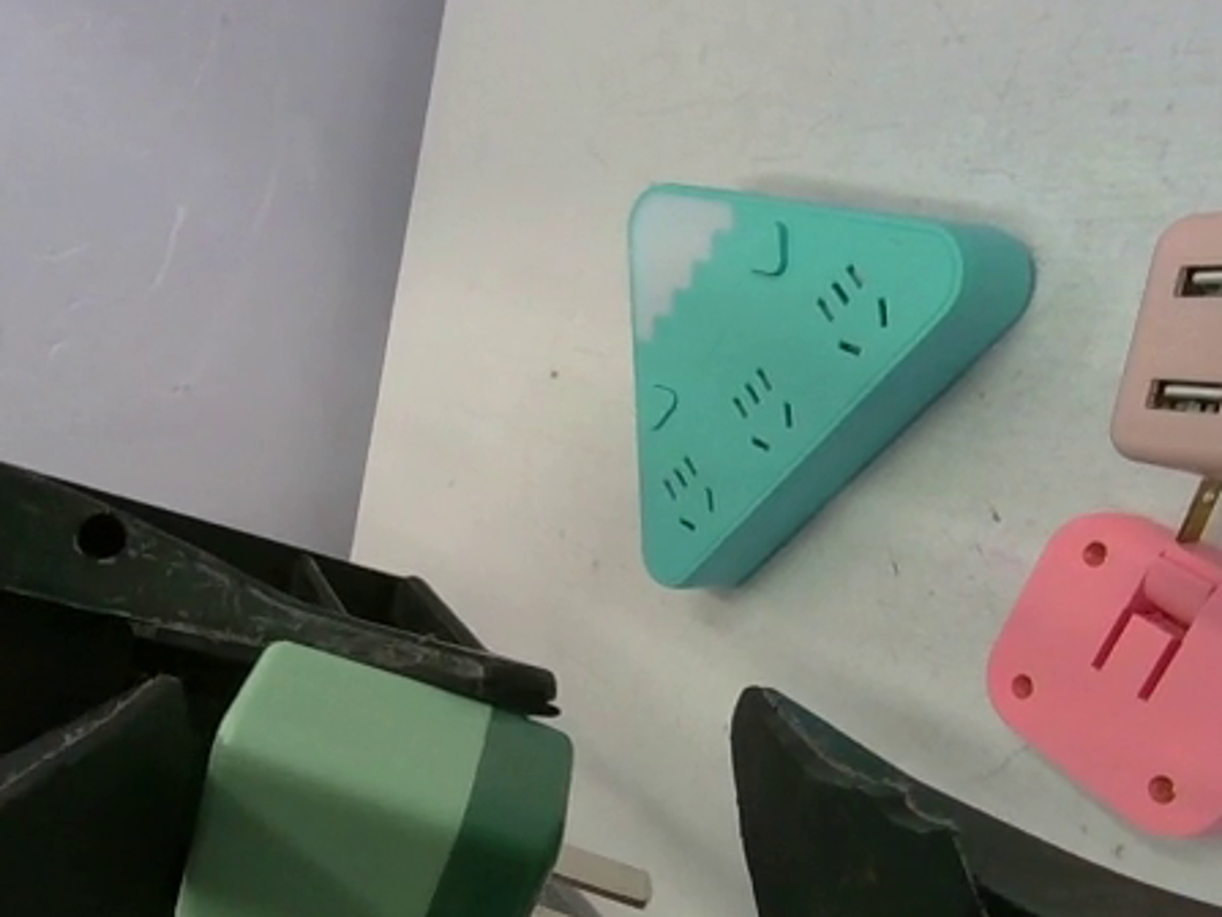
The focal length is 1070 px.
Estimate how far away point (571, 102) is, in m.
0.520
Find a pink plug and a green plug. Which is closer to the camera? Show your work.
Pink plug: at (1176, 680), depth: about 22.2 cm
Green plug: at (377, 839), depth: about 13.1 cm
Depths: 13.1 < 22.2
Closer: green plug
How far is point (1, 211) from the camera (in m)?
0.658
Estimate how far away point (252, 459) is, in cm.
77.1
